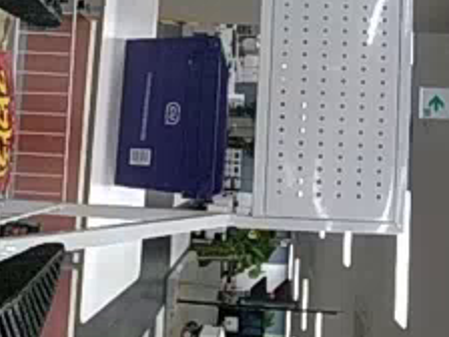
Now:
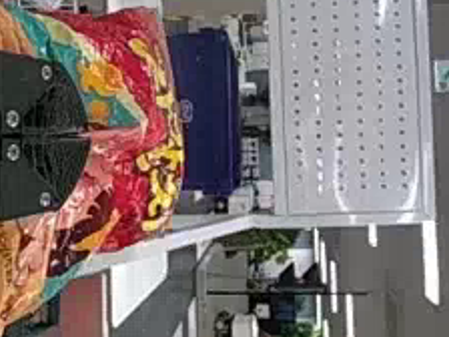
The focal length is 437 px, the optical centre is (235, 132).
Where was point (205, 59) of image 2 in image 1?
[196, 63]
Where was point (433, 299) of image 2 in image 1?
[401, 323]
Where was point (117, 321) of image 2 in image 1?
[84, 318]
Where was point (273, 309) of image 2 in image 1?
[242, 323]
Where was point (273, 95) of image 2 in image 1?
[260, 100]
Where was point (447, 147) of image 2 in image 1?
[426, 173]
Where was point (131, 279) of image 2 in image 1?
[102, 276]
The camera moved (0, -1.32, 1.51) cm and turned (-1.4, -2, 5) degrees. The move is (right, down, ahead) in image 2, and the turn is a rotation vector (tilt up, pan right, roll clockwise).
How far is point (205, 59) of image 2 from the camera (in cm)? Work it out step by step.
Match in image 1: (196, 63)
Lens distortion: small
Without the rotation = (196, 63) rotated by (1.4, 2, -5) degrees = (205, 55)
Shift in y = 55 − 59 = -4 px, too small to triangulate
Depth ≈ 141.1 cm
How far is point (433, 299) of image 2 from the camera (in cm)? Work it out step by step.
Match in image 1: (401, 323)
Lens distortion: small
Without the rotation = (401, 323) rotated by (1.4, 2, -5) degrees = (433, 297)
Shift in y = 297 − 299 = -2 px, too small to triangulate
Depth ≈ 386.9 cm
